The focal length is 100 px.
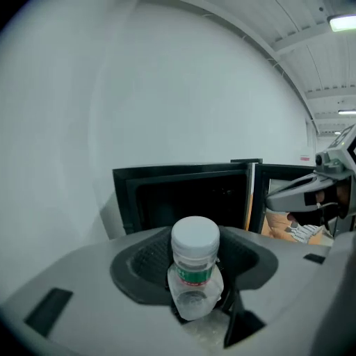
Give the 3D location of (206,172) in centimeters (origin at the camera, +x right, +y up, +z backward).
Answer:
(6.5, 1.4, -23.7)

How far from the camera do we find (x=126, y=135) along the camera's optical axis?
468mm

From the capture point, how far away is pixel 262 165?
233 millimetres

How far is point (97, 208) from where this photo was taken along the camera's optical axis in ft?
1.373

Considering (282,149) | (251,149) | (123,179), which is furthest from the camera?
(282,149)

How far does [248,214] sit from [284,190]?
249 millimetres

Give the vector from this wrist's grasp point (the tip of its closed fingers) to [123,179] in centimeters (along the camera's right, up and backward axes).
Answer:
(-12.1, 4.8, -7.3)

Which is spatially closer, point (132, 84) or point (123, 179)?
point (123, 179)

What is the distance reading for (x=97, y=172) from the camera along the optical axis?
0.446 metres

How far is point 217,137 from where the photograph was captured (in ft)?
2.039

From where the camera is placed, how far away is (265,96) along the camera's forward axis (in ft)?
2.421

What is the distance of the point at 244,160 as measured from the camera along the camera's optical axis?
0.282 meters

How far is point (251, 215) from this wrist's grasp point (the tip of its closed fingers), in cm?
27.4

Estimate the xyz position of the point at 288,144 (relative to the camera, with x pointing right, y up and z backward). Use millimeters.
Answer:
(1625, 497, -1024)

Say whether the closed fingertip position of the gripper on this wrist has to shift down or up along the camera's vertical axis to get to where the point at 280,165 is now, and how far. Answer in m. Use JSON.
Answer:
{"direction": "up", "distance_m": 0.082}

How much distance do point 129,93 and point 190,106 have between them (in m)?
0.344

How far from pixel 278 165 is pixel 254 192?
102 millimetres

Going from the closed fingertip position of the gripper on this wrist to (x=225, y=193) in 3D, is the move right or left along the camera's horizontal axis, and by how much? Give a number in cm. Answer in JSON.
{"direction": "right", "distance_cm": 13.9}

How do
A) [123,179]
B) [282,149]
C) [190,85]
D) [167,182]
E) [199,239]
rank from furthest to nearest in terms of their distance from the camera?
[282,149] > [190,85] > [167,182] > [123,179] > [199,239]

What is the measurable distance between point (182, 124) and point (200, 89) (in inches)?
11.04

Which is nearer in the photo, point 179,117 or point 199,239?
point 199,239

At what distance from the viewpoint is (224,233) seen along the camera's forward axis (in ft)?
0.249

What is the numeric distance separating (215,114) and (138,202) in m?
0.690

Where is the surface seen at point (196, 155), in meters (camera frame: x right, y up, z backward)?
(0.111, 0.129, -0.599)

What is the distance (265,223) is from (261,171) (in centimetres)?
17.4

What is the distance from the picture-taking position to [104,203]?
0.480 meters

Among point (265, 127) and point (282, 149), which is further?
point (282, 149)
